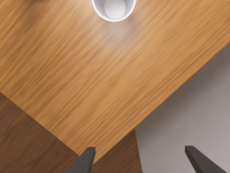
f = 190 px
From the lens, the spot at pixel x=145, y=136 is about 996 millimeters away.
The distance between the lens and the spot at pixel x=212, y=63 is 1032 millimeters.
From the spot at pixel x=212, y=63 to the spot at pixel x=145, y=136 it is 563 millimeters.
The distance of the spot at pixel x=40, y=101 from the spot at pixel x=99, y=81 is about 157 millimeters.
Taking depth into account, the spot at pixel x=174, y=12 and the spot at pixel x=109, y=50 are 172 millimeters apart.
